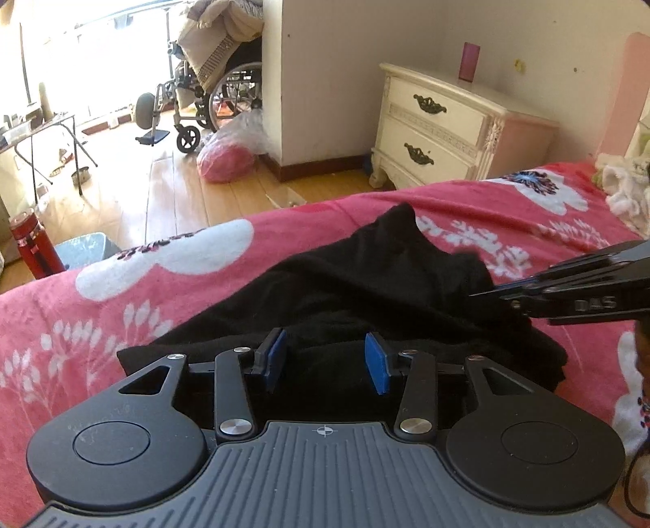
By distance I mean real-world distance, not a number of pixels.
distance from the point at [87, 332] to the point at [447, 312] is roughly 11.2 inches
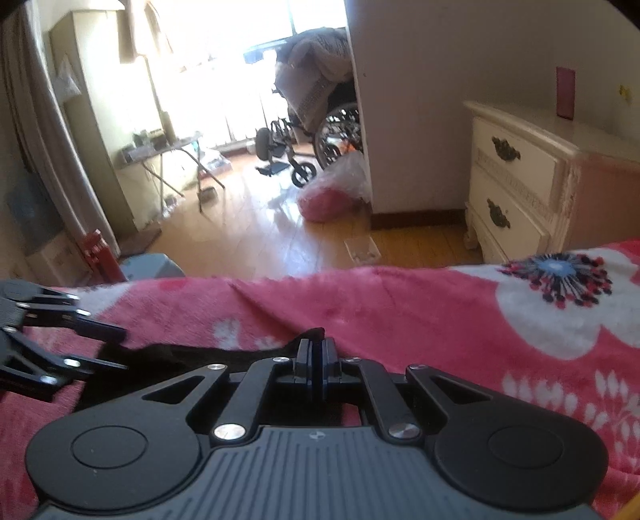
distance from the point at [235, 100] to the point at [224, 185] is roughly 41.5 inches
